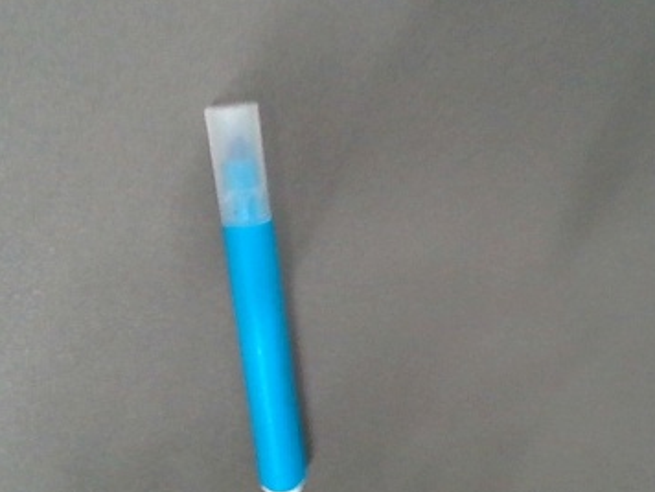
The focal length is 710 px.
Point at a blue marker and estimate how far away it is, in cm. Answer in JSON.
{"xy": [232, 126], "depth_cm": 21.0}
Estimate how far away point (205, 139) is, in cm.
21.3
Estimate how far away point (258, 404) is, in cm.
23.0
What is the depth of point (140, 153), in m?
0.210
